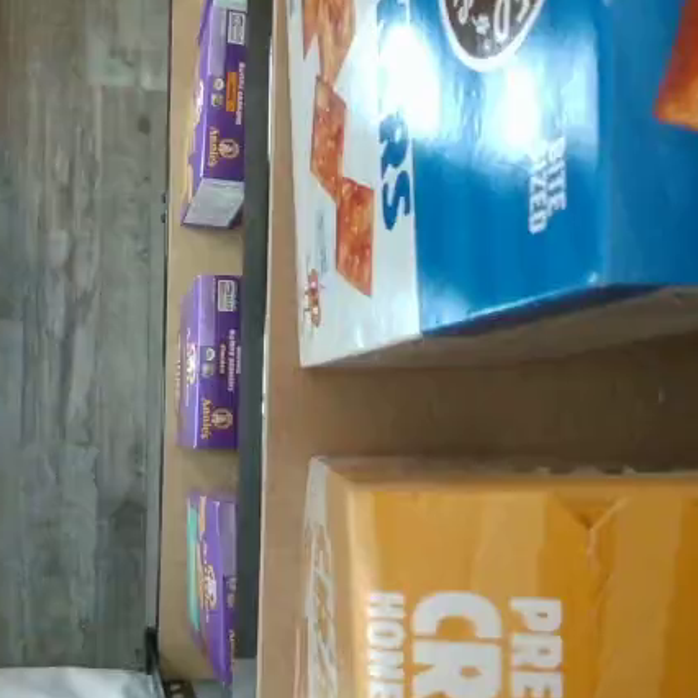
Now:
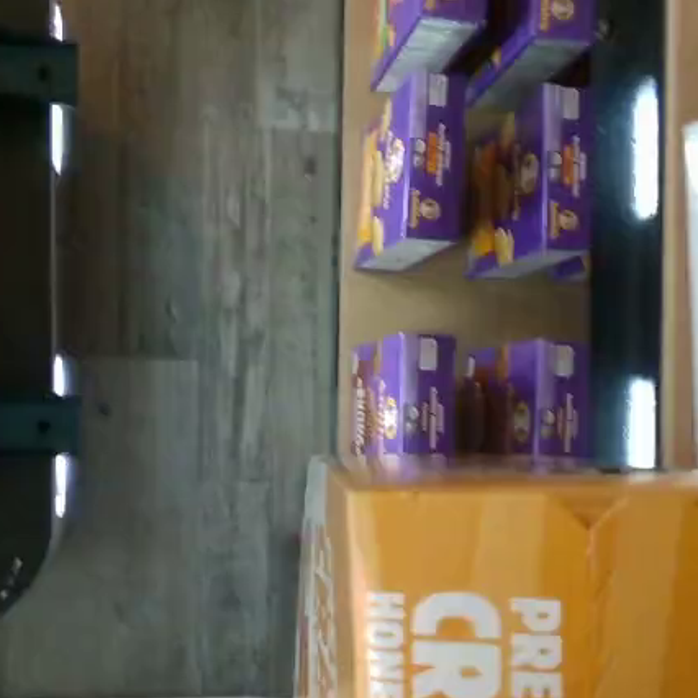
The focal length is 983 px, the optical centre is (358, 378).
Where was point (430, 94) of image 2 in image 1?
[228, 32]
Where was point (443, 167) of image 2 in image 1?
[242, 107]
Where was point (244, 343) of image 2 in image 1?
[72, 303]
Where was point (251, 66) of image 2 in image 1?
[81, 22]
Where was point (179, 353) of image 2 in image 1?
[1, 312]
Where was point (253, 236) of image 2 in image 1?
[82, 194]
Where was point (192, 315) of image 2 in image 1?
[16, 273]
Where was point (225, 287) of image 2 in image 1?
[52, 246]
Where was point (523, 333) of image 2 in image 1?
hidden
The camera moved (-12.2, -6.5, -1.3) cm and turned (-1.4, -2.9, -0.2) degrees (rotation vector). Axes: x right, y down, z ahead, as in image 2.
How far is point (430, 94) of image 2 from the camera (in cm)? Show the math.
Same point in image 1: (228, 32)
Lens distortion: small
With the camera's turn undone = (228, 32) rotated by (1.4, 2.9, 0.2) degrees = (279, 6)
Parallax in x = 279 - 430 = -151 px
Pixels from centre = 279 - 358 = -79 px
Depth = (focal length * move right - pixels from centre * move ahead) / parallax = (983 * (-12.2) - (-79) * (-1.3)) / (-151) = (-11992.6 - 102.7) / (-151) = -12095.3 / (-151) = 80.1 cm
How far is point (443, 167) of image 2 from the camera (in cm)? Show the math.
Same point in image 1: (242, 107)
Lens distortion: small
With the camera's turn undone = (242, 107) rotated by (1.4, 2.9, 0.2) degrees = (293, 82)
Parallax in x = 293 - 443 = -150 px
Pixels from centre = 293 - 358 = -65 px
Depth = (focal length * move right - pixels from centre * move ahead) / parallax = (983 * (-12.2) - (-65) * (-1.3)) / (-150) = (-11992.6 - 84.5) / (-150) = -12077.1 / (-150) = 80.5 cm
